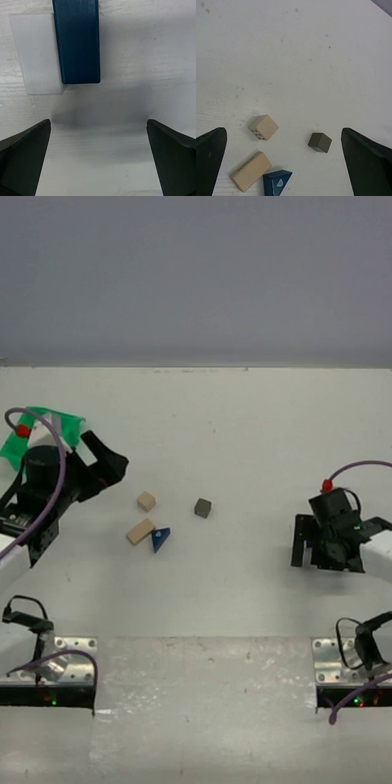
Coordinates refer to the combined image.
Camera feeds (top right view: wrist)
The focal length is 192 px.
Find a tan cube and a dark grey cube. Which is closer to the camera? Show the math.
Tan cube: at (264, 126), depth: about 29.4 cm
Dark grey cube: at (319, 142), depth: about 35.6 cm
Depths: 29.4 < 35.6
Closer to the camera: tan cube
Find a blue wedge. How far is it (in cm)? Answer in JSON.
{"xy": [277, 185], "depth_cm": 29.6}
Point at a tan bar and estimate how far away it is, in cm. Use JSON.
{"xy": [250, 171], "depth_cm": 29.0}
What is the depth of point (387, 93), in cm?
56.1
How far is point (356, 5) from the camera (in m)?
0.519
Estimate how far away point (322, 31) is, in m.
0.431
